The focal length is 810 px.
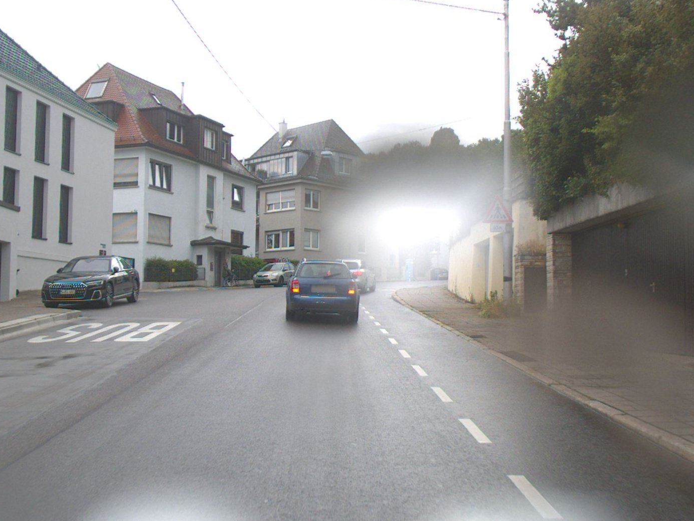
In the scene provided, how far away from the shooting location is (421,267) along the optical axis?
72.6 m

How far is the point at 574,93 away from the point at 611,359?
5.23m

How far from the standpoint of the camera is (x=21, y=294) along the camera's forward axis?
95.8ft

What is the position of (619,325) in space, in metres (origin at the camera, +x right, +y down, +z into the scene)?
(5.28, 1.19, 15.79)

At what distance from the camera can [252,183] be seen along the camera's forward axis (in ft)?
189

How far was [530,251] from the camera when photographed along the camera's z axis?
2162cm

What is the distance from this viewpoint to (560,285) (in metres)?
18.6

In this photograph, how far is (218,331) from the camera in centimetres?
1639

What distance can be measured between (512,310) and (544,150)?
612 centimetres

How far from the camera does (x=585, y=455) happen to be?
648 centimetres

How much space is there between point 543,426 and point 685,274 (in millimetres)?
6632

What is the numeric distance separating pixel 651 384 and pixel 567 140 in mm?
7074

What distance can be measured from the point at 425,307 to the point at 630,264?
10666 millimetres

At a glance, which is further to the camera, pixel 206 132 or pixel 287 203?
pixel 287 203

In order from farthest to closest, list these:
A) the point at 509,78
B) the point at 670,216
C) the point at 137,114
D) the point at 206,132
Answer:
1. the point at 206,132
2. the point at 137,114
3. the point at 509,78
4. the point at 670,216

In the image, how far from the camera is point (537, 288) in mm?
21363

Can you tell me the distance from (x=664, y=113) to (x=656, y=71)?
158 cm

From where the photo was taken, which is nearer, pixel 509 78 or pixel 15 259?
pixel 509 78

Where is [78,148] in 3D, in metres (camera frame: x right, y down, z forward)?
(-11.69, -4.64, 35.01)

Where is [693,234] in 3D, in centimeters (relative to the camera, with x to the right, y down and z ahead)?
(544, -40, 1280)

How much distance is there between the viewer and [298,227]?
209 ft

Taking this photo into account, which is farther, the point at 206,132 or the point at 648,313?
the point at 206,132

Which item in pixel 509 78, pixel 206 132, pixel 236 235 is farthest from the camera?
pixel 236 235
